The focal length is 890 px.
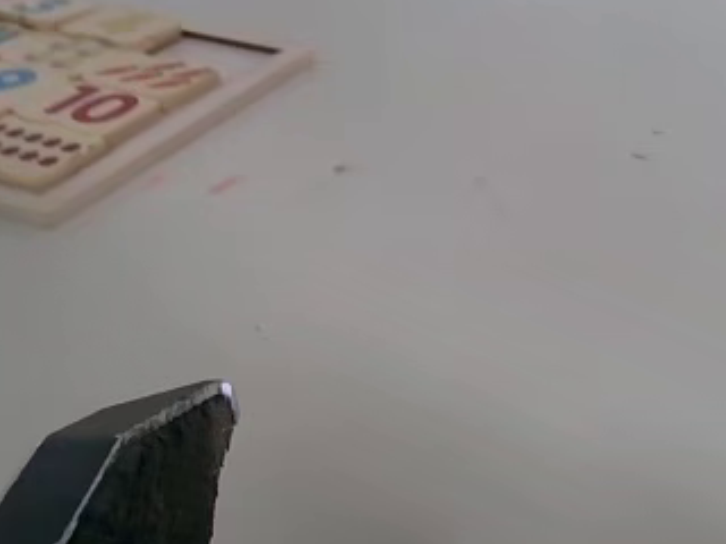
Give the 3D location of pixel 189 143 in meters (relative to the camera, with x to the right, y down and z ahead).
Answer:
(-0.049, -0.036, 0.263)

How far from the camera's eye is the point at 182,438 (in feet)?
0.285

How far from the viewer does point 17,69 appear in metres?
0.301

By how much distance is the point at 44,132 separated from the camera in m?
0.262

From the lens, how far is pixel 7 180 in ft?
0.793

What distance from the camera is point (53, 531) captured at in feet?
0.211

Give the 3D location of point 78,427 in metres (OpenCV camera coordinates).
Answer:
(-0.025, 0.014, 0.079)

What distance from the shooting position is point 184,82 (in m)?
0.290

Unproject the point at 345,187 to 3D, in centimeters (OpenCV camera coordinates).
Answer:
(-0.4, -2.2, 24.0)

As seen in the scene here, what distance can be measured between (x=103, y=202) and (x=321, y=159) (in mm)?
59

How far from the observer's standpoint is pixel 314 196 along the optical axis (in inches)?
9.33

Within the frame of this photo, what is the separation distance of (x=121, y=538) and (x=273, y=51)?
265mm

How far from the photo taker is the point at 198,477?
0.090 metres

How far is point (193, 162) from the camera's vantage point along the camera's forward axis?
254mm
